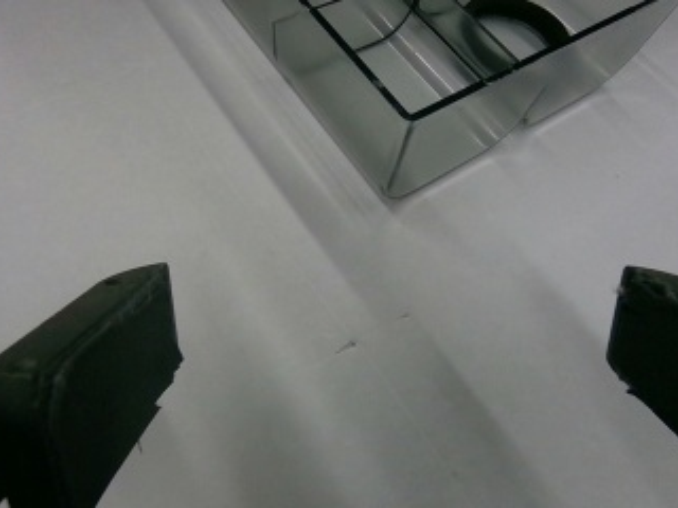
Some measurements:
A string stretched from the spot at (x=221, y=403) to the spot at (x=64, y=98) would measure 11.3 cm.
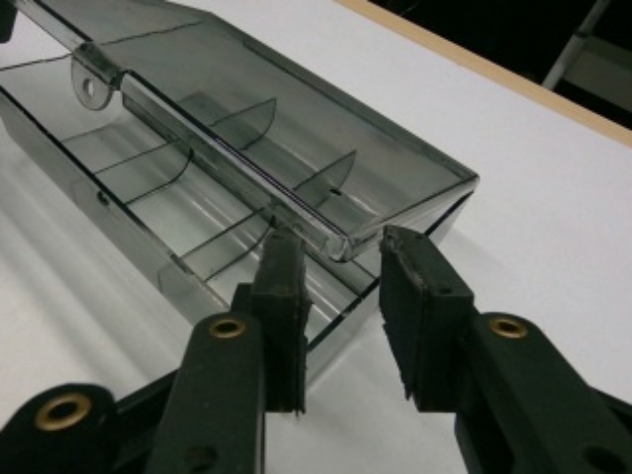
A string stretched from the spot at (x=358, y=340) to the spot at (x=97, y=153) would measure 16.5 cm.
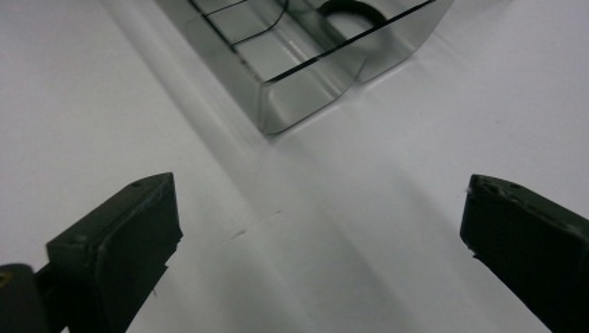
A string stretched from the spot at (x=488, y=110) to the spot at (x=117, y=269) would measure 19.6 cm.
